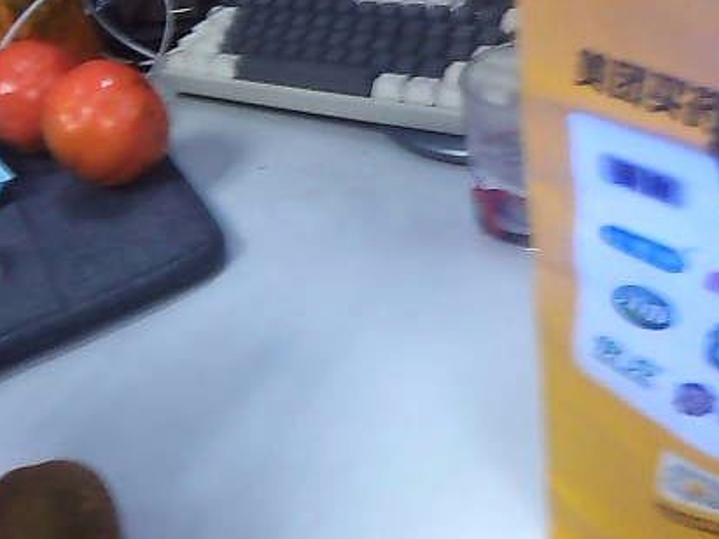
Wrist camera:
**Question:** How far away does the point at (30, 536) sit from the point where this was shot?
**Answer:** around 0.286 m

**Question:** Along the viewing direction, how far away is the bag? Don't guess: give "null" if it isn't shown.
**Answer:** around 0.183 m

